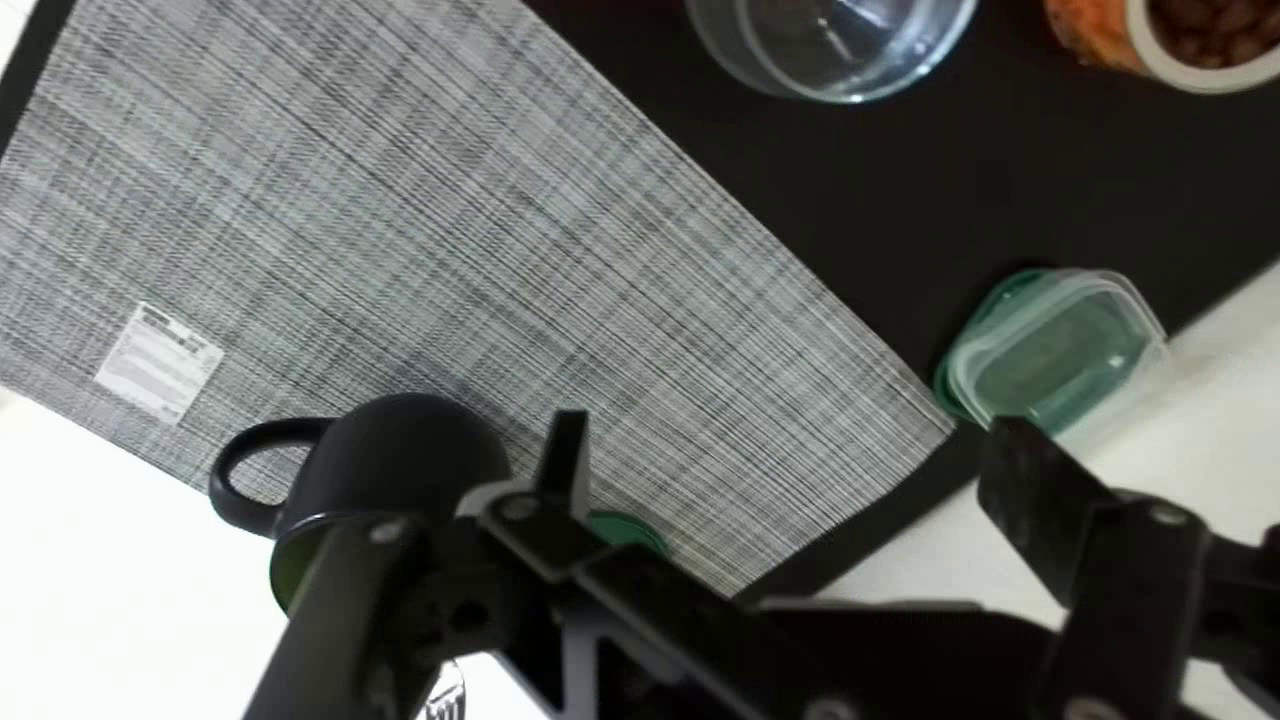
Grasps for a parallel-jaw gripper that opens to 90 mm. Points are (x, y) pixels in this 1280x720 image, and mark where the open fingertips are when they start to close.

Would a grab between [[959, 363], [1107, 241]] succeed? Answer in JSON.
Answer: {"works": false, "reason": "finger_hits_object"}

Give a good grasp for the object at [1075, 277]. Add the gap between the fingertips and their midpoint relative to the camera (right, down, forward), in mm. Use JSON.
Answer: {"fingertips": [[1014, 405], [1130, 275]], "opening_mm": 86, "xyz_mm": [223, -10, 385]}

